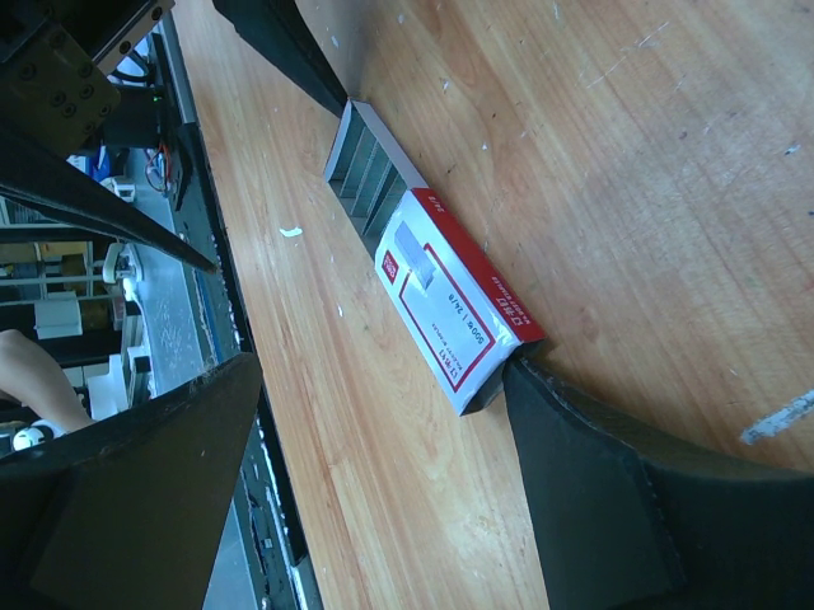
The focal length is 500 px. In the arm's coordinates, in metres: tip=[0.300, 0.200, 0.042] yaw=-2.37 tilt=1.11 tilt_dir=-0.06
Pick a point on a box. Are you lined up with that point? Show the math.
Box: at (464, 318)
Where the gripper would land if it went straight down: (438, 355)
Offset right in the picture ≈ 0.011 m
Offset up in the picture ≈ 0.014 m
Picture right, in the arm's axes = (cos(yaw), sin(yaw)) = (cos(-2.37), sin(-2.37)) = (-0.717, -0.697)
Picture up, in the arm's axes = (-sin(yaw), cos(yaw)) = (0.697, -0.717)
Move = offset right × picture right + offset up × picture up = 0.011 × (-0.717, -0.697) + 0.014 × (0.697, -0.717) = (0.002, -0.018) m
Target = tip + move = (0.300, 0.200) + (0.002, -0.018) = (0.302, 0.182) m
Distance to move = √(0.002² + (-0.018)²) = 0.018 m
Lined up (within 0.02 m)? 0.018 < 0.02, so yes
